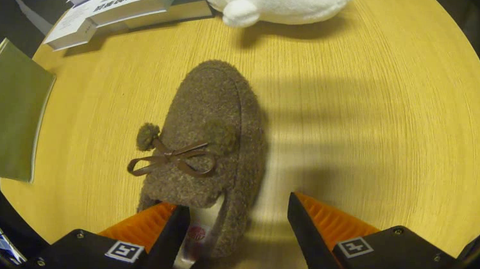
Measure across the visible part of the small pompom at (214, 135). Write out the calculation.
True size: about 2.5 cm
Opposite edges: (202, 131), (236, 143)
Size in pixels = sqrt((236 - 202)^2 + (143 - 131)^2) = 36 px
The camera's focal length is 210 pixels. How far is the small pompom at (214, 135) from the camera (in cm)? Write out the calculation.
Distance = focal length * true size / size in pixels = 210 * 2.5 / 36 = 14.6 cm
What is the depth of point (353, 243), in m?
0.065
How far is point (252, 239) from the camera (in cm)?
16.3
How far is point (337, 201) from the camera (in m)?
0.159
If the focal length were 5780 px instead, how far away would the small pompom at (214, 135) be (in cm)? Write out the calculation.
Distance = focal length * true size / size in pixels = 5780 * 2.5 / 36 = 401.4 cm
